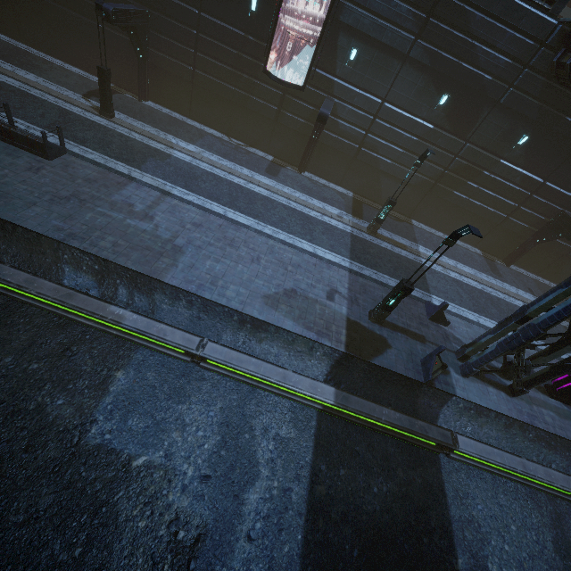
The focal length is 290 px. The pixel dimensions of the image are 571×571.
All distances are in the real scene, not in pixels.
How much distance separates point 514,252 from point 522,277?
2097 millimetres

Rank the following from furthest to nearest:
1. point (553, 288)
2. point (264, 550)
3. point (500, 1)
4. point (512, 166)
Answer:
point (512, 166)
point (500, 1)
point (553, 288)
point (264, 550)

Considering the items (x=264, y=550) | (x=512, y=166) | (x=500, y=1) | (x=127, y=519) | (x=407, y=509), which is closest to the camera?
(x=127, y=519)

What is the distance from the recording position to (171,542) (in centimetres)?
693

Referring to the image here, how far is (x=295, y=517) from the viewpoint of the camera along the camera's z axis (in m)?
8.08

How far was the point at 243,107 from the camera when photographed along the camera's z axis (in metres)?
19.5

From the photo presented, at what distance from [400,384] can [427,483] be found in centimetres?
335

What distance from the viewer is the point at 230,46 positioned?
57.3ft

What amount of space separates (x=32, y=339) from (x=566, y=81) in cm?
2553

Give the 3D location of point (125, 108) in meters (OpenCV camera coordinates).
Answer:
(-10.29, -11.38, 18.34)

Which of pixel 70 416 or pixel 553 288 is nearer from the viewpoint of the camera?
pixel 70 416

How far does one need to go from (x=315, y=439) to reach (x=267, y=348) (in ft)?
11.7

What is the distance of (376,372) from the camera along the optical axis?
37.8ft

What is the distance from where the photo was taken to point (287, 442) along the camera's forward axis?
30.6 ft

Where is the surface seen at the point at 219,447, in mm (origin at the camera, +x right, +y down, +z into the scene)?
(-1997, 4865, 8578)

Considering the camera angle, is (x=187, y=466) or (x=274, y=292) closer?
(x=187, y=466)

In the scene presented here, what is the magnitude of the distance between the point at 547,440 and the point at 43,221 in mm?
22180

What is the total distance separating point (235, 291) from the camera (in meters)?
11.4

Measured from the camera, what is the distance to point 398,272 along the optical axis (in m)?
16.5

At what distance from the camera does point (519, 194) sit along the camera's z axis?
64.4ft

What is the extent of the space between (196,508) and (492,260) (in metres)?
25.1

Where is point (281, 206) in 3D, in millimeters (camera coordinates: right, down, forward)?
(-238, -4676, 16906)

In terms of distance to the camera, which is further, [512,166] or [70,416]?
[512,166]
